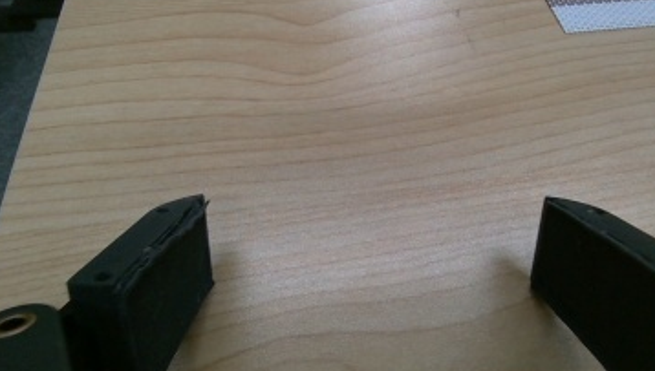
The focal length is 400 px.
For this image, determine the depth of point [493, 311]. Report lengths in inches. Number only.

3.8

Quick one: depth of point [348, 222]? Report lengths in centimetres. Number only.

10.9

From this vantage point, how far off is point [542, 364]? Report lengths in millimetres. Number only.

91

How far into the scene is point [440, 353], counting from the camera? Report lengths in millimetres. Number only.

93

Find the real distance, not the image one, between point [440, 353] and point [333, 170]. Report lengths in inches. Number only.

2.2

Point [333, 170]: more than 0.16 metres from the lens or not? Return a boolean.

false

